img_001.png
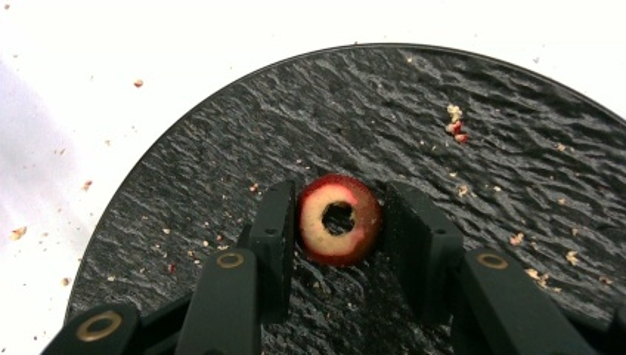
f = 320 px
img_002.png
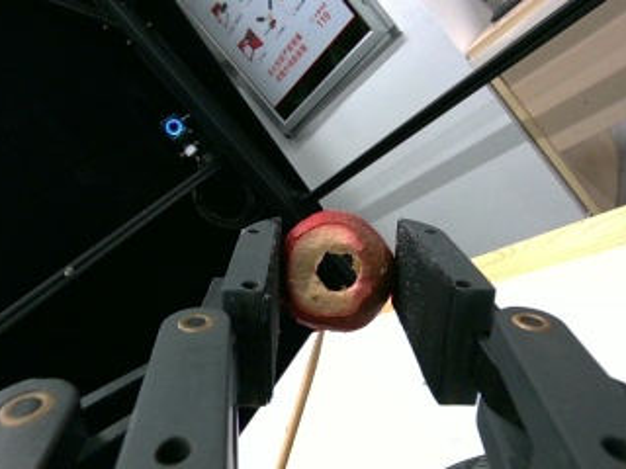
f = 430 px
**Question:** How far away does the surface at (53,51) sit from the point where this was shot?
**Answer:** 133.4 centimeters

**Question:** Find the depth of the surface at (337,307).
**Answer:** 10.6 centimeters

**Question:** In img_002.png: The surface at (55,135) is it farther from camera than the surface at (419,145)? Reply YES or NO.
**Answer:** NO

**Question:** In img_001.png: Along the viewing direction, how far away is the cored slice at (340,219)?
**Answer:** 10.1 centimeters

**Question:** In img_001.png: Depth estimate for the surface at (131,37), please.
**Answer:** 16.1 centimeters

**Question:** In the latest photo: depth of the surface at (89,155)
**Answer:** 132.9 centimeters

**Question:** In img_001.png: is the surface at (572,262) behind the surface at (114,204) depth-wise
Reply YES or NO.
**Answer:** NO

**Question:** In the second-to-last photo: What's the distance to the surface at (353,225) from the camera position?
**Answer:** 9.9 centimeters

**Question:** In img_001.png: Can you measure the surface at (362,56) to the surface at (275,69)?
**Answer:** 3.1 centimeters

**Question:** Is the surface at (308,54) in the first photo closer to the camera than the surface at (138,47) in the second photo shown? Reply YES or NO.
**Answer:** YES

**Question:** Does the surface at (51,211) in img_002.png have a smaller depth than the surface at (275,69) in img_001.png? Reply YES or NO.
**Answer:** NO

